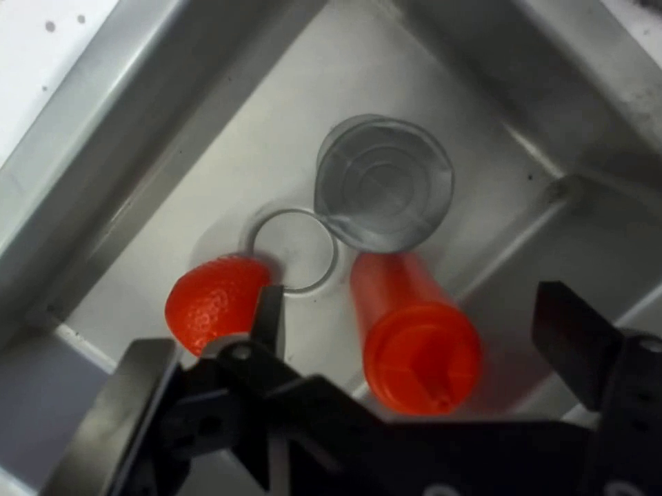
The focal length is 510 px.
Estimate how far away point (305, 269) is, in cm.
22.7
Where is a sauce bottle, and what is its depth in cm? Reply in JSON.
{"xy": [421, 355], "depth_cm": 14.1}
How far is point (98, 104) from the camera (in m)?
0.14
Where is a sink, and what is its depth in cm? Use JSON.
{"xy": [46, 152], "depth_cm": 14.7}
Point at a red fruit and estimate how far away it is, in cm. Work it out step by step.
Pixel: (215, 300)
Opposite edges: (167, 325), (270, 276)
Size in the image = sqrt((270 - 167)^2 + (325 - 276)^2) = 114 px
Physical size ≈ 4.6 cm
Depth = focal length * physical size / size in the image = 510 * 4.6 / 114 = 20.6 cm
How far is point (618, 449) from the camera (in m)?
0.08
